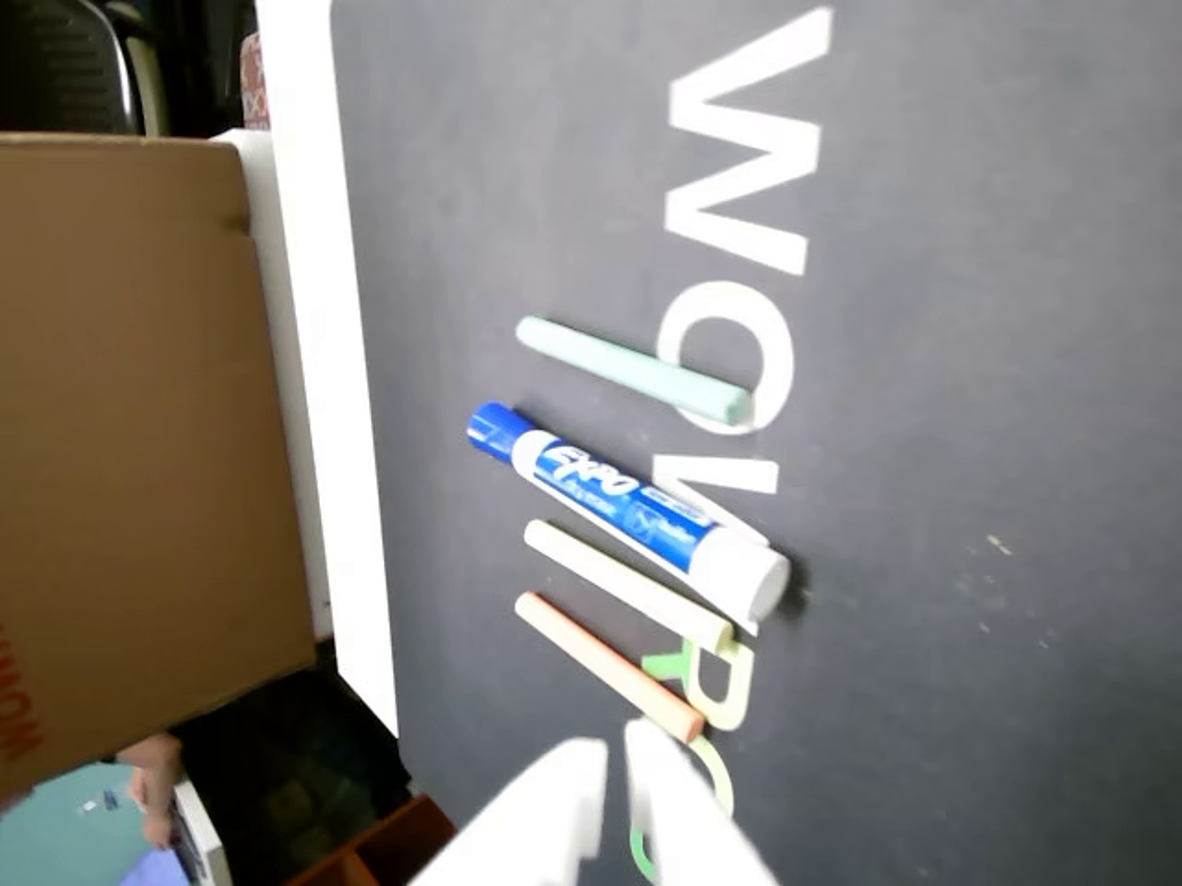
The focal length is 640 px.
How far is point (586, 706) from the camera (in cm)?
23.8
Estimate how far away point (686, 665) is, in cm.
19.6
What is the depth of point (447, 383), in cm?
25.6
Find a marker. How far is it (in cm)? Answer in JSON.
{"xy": [628, 512], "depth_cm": 17.4}
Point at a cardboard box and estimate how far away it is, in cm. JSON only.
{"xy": [130, 445], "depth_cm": 40.4}
